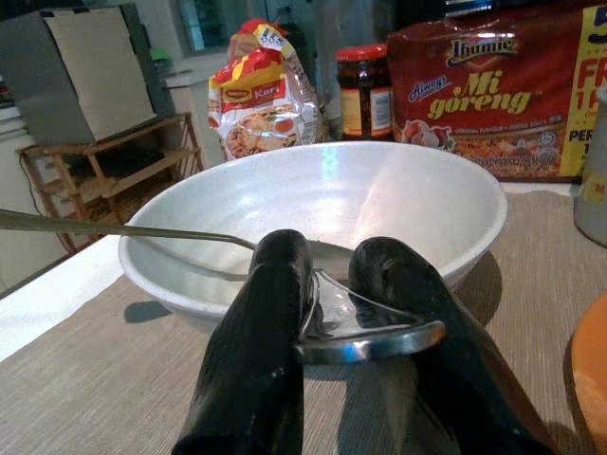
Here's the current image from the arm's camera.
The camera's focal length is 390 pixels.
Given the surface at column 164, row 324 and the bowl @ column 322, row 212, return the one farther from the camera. The bowl @ column 322, row 212
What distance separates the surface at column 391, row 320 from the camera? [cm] 6.6 cm
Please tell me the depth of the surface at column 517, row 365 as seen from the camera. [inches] 6.0 in
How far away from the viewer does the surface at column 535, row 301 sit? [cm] 18.3 cm
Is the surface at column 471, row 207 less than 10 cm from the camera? No
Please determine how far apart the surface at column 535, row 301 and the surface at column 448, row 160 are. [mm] 80 mm
